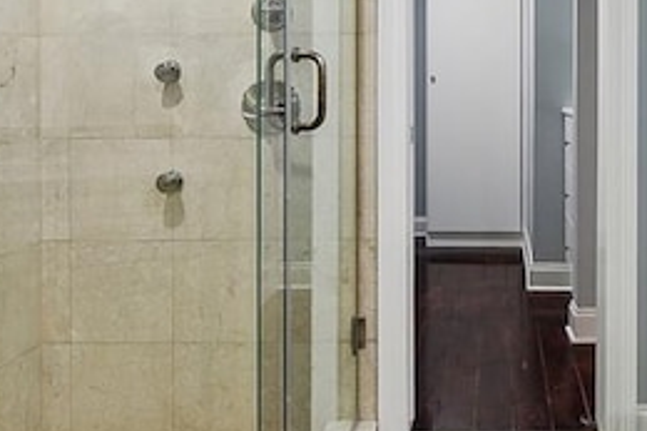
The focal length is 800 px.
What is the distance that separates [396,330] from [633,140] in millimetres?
917

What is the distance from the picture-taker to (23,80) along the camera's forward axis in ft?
5.91

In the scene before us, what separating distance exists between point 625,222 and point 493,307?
1792 mm

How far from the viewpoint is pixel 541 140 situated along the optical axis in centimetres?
445

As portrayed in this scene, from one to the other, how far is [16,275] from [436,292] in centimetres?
281

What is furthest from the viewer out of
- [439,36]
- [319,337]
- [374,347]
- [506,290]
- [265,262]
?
[439,36]

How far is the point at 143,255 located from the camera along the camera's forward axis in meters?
1.92

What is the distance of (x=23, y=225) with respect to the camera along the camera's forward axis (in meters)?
1.85

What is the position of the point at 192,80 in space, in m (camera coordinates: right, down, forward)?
(-0.28, -0.31, 1.85)

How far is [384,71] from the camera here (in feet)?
7.82

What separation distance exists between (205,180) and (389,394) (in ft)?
3.35

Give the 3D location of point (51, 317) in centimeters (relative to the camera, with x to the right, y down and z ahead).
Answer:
(-56, 20, 191)

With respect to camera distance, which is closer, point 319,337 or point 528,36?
point 319,337

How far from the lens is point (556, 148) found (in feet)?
14.6

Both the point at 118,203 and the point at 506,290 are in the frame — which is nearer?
the point at 118,203

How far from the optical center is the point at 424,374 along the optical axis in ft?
10.5

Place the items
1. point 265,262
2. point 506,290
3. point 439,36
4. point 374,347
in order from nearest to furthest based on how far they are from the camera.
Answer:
point 265,262, point 374,347, point 506,290, point 439,36

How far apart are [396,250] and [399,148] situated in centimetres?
31

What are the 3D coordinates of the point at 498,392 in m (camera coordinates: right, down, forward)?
(0.65, 0.64, 2.96)

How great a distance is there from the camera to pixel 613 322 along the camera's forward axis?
239 centimetres

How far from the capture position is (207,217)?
185cm

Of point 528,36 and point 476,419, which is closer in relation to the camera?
point 476,419

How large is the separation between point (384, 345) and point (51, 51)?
4.15 feet
